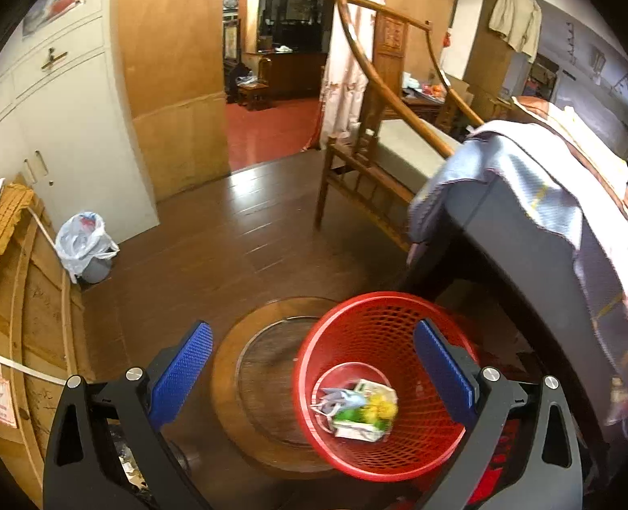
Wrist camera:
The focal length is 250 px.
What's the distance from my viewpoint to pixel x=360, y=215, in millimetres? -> 1230 millimetres
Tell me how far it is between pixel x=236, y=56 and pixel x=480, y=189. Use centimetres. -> 372.7 centimetres
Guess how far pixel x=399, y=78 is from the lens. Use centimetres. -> 75.6 centimetres
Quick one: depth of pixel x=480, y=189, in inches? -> 7.8 inches
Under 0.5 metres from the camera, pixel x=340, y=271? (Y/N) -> N
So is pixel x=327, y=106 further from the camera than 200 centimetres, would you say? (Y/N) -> N
